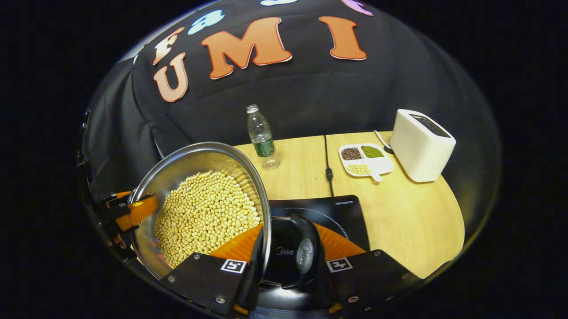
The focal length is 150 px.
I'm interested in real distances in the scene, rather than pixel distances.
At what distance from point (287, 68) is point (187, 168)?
50.8 centimetres

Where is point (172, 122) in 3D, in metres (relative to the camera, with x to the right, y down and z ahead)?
(-0.661, -0.269, 0.608)

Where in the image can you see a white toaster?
(421, 144)

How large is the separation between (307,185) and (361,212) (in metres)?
0.185

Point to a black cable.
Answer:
(328,168)

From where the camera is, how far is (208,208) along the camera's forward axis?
184mm

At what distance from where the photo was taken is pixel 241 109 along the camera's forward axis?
574 millimetres

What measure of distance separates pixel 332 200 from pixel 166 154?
1040 mm

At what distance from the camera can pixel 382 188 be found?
29.8 centimetres

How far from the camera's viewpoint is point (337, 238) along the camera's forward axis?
0.097 metres

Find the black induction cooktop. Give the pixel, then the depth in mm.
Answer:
[341, 212], 236 mm

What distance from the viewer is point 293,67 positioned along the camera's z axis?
0.424 metres

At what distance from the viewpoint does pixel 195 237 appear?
0.150 m

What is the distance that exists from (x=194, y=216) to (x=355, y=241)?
0.871 ft

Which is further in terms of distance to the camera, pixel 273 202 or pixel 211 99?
pixel 211 99

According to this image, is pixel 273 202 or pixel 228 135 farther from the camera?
pixel 228 135

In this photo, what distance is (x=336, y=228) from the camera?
21.0 centimetres

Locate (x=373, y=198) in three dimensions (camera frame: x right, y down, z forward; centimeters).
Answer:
(21.5, 9.8, 28.4)

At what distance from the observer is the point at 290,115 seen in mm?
585

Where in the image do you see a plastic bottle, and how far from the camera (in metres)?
[262,137], 0.392 metres

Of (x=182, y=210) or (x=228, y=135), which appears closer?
(x=182, y=210)

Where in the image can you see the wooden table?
(412, 221)

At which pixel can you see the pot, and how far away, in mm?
(191, 159), 207 mm
